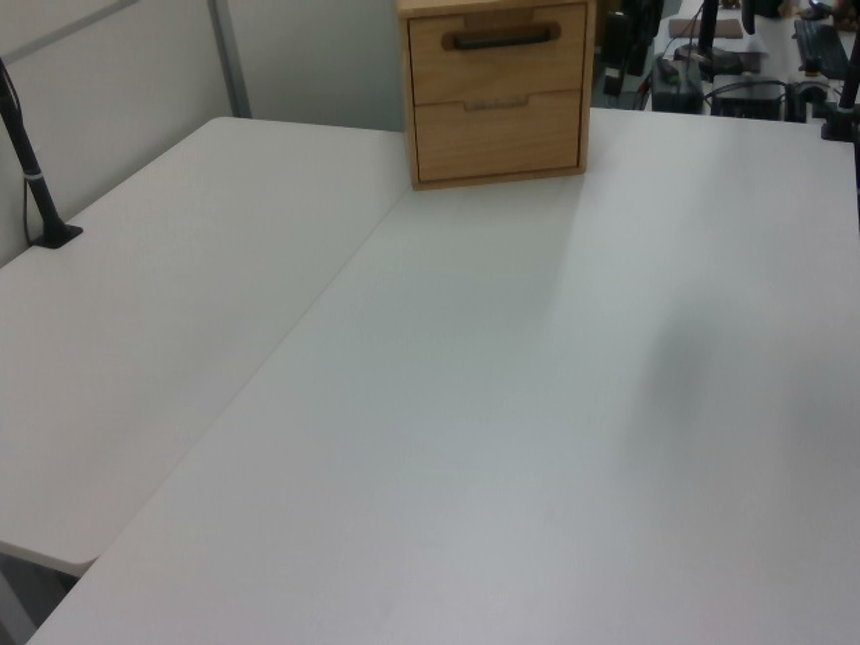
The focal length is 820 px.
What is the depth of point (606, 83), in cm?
101.5
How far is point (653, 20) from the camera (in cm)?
101.1
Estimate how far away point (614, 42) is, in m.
0.966
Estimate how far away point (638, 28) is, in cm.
98.5
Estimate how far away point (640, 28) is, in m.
0.985
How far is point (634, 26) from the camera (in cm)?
98.2
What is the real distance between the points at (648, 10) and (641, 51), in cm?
7.0
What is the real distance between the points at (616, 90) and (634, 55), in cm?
9.2
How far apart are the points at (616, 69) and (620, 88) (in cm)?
2.7
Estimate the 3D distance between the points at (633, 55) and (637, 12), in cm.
10.6
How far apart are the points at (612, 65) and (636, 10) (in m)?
0.067
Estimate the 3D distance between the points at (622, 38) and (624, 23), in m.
0.017
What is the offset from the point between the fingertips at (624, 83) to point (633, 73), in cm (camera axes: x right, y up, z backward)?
1.9, 2.2, -2.7
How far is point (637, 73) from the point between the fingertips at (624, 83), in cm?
4.0
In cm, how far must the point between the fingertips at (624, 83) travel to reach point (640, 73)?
4.0
